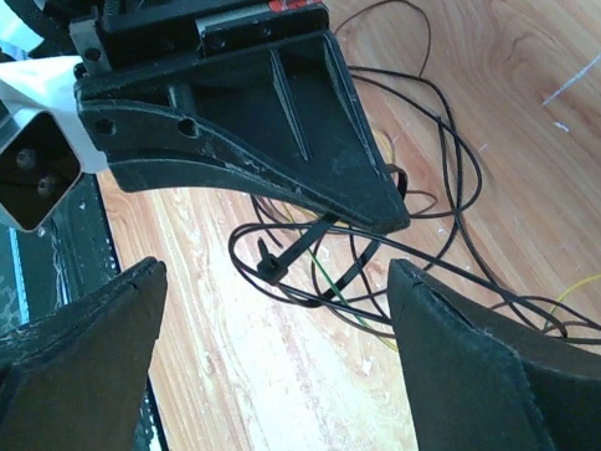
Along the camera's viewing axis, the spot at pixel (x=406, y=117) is 35.3 cm out.
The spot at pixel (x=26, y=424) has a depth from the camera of 6.6 cm.
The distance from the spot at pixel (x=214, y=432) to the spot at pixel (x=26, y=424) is 31.7 cm.
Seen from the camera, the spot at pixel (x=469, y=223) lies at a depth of 31.6 cm.
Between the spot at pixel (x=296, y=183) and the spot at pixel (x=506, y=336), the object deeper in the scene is the spot at pixel (x=296, y=183).
